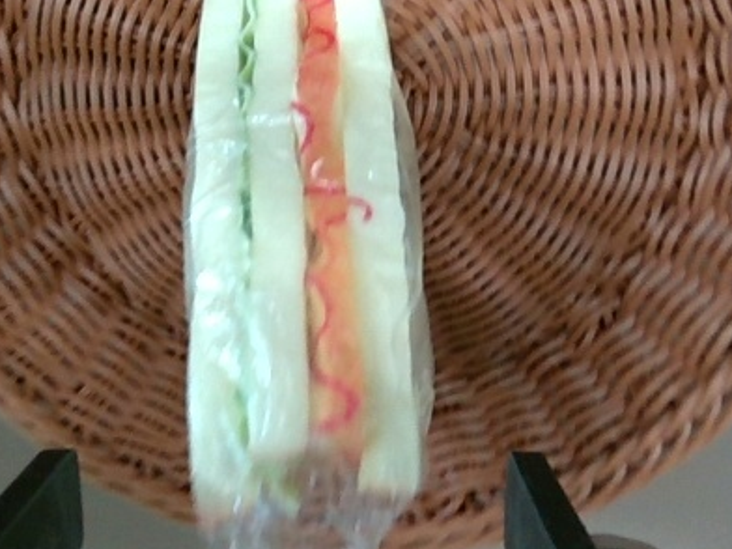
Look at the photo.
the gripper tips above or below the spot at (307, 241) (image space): Below.
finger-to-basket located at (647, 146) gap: 15 cm.
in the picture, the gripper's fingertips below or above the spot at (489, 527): Above.
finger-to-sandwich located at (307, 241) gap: 5 cm.
